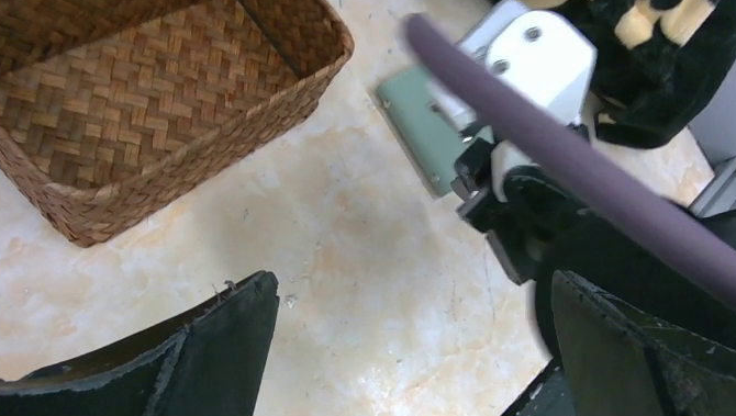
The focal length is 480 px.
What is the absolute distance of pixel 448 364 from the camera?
0.353 m

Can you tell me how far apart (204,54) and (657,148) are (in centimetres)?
49.7

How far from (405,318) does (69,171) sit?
0.762ft

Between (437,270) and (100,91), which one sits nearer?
(100,91)

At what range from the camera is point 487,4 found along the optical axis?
49.7 cm

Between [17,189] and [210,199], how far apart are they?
0.099m

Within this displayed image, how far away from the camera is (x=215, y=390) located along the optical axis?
4.14 inches

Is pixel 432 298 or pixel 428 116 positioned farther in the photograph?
pixel 428 116

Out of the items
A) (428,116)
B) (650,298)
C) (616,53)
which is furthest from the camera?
(616,53)

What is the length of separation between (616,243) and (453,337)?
246 mm

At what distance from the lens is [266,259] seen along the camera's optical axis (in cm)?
32.1

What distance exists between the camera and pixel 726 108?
2.073ft

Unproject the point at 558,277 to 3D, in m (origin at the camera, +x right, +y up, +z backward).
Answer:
(0.057, -0.021, -0.137)

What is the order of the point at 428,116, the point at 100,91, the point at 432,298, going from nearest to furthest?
1. the point at 100,91
2. the point at 432,298
3. the point at 428,116

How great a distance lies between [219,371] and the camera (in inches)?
4.21

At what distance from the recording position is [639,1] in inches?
15.88

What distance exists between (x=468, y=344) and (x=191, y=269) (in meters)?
0.210

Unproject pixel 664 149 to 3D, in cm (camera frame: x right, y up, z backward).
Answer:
(37.7, 7.4, -57.0)

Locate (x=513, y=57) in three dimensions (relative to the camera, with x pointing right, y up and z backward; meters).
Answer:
(0.057, 0.059, -0.183)

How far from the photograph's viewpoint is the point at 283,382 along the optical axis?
30.2 cm

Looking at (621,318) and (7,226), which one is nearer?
(621,318)

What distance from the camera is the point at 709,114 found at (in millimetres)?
653

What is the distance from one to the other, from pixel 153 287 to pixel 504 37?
9.28 inches
